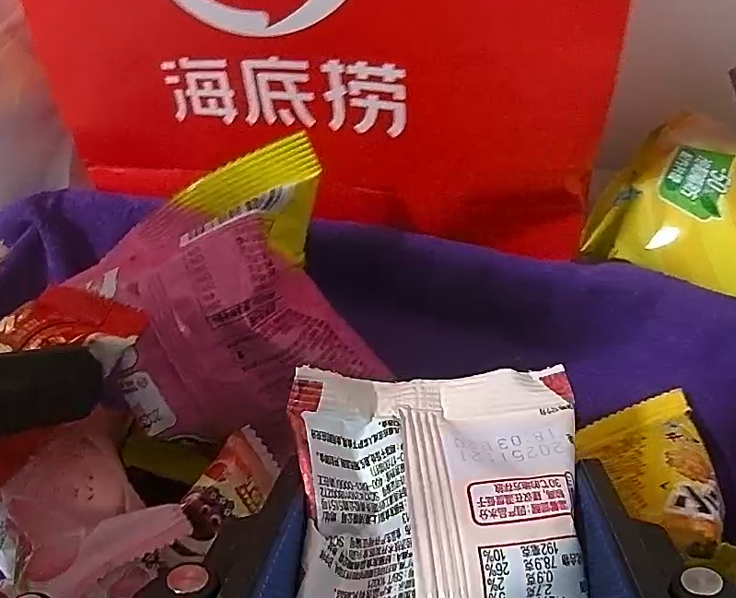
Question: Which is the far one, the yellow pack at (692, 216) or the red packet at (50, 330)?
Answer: yellow pack

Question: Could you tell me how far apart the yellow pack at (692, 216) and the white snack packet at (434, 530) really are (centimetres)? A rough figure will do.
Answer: 17

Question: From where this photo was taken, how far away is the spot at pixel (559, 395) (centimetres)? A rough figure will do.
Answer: 12

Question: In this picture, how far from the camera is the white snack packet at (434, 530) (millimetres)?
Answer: 96

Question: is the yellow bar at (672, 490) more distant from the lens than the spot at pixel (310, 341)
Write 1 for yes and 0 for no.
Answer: 0

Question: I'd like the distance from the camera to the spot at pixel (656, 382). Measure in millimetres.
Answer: 180

